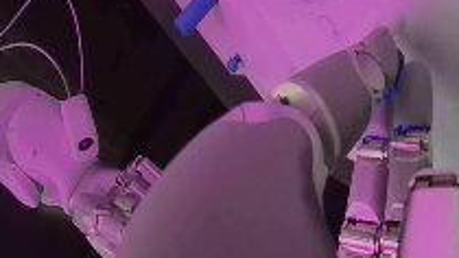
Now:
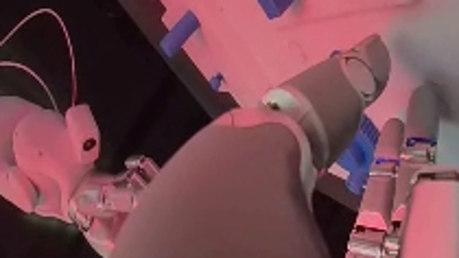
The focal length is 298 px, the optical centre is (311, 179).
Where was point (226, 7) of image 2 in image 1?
out of view
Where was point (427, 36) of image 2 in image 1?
out of view
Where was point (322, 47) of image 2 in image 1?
[357, 18]
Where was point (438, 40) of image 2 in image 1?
out of view
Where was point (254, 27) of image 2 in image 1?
out of view
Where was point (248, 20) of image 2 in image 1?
out of view
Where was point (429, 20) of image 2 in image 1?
out of view
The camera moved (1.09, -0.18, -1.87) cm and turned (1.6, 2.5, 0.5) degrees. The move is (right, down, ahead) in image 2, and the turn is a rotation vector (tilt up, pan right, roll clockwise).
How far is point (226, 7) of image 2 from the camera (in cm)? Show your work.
Match in image 1: out of view, so can't triangulate
Estimated depth ≈ 21.3 cm
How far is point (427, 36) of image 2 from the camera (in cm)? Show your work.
Match in image 1: out of view, so can't triangulate
Estimated depth ≈ 11.4 cm
